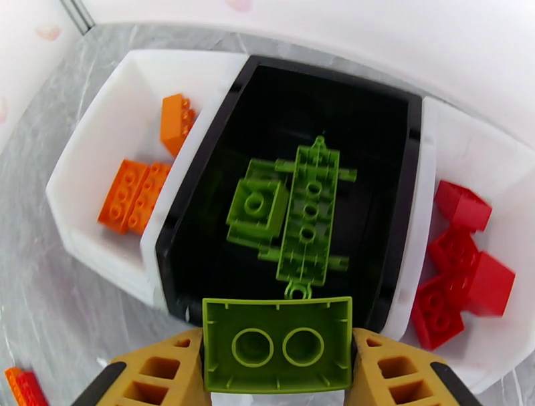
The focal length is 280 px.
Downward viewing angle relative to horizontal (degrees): 70 degrees
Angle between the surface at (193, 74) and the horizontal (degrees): 86 degrees
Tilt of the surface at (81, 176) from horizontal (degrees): 89 degrees
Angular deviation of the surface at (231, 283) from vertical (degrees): 88 degrees
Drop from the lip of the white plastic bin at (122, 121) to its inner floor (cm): 7.6 centimeters
